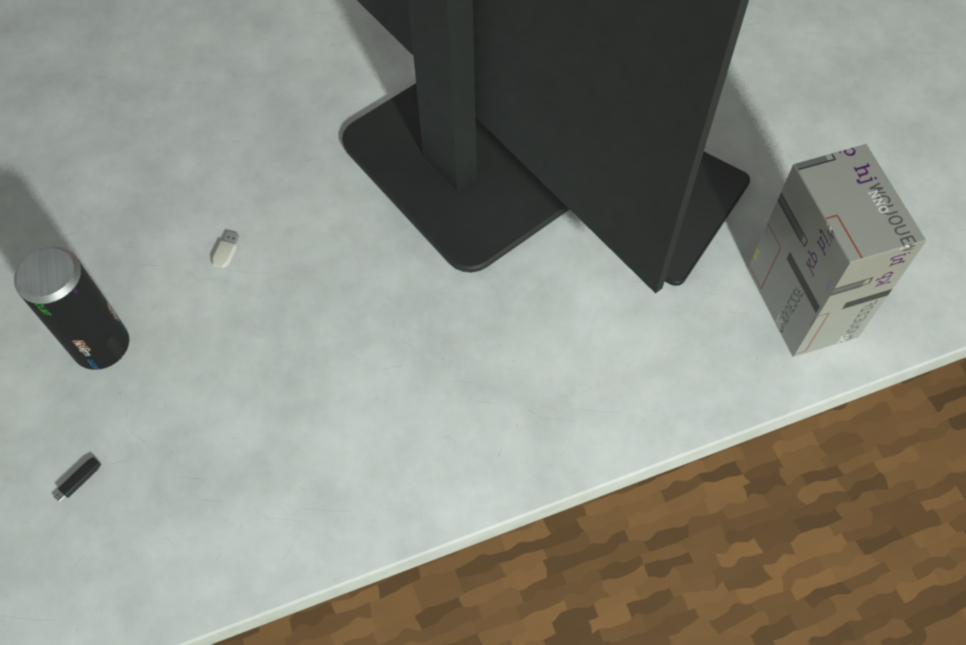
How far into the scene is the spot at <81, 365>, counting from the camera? 915 mm
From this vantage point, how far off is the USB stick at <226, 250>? 973 mm
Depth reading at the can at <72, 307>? 826 mm
